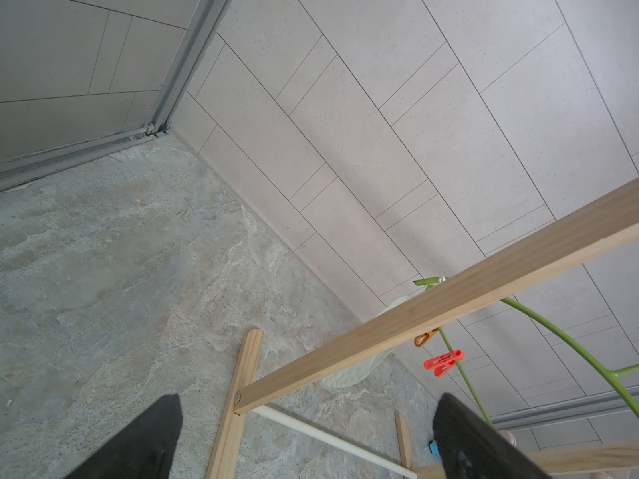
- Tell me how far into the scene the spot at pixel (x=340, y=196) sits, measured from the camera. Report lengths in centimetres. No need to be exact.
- I'd say 60 cm.
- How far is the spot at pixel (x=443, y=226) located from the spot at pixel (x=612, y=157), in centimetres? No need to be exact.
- Estimated: 27 cm.
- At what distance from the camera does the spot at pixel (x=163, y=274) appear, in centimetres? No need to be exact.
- Depth: 37 cm.
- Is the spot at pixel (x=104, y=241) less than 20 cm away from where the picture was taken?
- Nope
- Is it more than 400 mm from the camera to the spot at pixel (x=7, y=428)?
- Nope
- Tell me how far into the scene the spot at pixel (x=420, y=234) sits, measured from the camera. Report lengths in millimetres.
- 604 mm.
